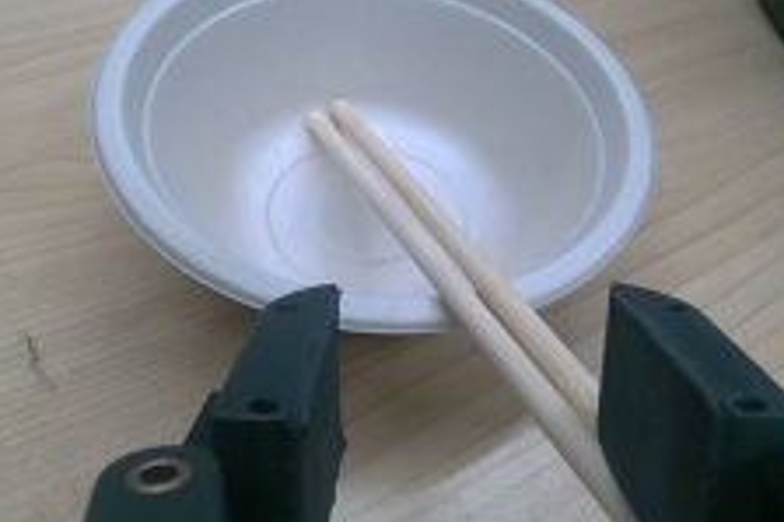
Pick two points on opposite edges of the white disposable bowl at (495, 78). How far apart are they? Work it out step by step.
Physical size ≈ 13.1 cm
Edges: (92, 140), (652, 140)
Size in pixels = 652 − 92 = 560 px
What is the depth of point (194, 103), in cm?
19.6
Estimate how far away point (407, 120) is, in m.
0.22
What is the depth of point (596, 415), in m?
0.11
